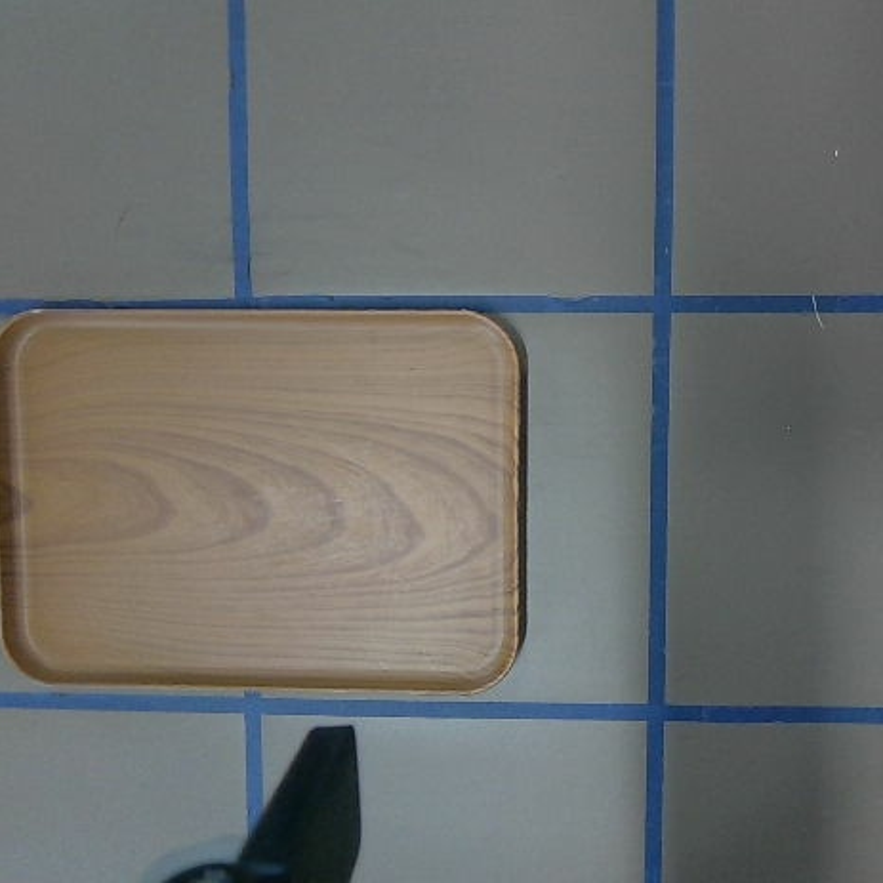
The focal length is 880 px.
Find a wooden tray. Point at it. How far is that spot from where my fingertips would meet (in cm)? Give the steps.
Where the fingertips would meet: pixel (621, 745), depth: about 16.0 cm
Wooden tray: pixel (248, 496), depth: about 52.3 cm
Ahead = object depth - fingertip depth = 52.3 - 16.0 = 36.3 cm
Right of the fingertips: about -19.2 cm
Down from the fingertips: about -1.7 cm
Straight-line distance = sqrt(ahead^2 + right^2 + down^2) = sqrt(36.3^2 + (-19.2)^2 + (-1.7)^2) = 41.1 cm
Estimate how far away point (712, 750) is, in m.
0.525
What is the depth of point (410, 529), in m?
0.520
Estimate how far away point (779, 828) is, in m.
0.527
